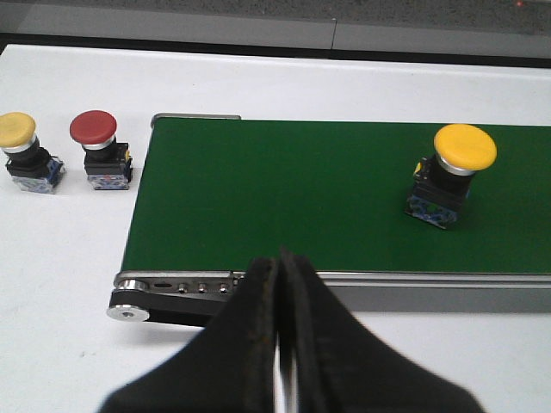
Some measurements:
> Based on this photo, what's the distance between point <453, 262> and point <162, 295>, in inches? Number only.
8.1
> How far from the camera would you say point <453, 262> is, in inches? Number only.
12.0
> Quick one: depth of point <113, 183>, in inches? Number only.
16.0
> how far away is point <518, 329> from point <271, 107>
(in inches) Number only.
12.9
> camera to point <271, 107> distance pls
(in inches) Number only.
19.5
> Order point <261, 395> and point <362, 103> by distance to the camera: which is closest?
point <261, 395>
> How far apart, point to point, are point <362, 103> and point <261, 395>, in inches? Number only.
18.7
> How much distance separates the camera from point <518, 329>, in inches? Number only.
13.7
